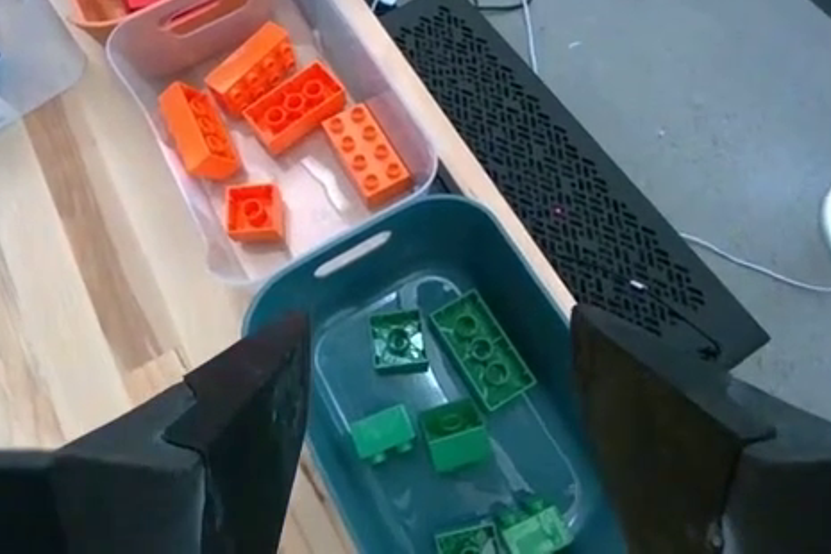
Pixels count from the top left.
The hand-frame displacement from the fingertips to the green block at (488, 360) is 0.05 metres right, 0.13 metres down and 0.20 metres forward.
Looking down the gripper's axis, the fingertips are behind the teal bin at (433, 252) by 0.23 metres.
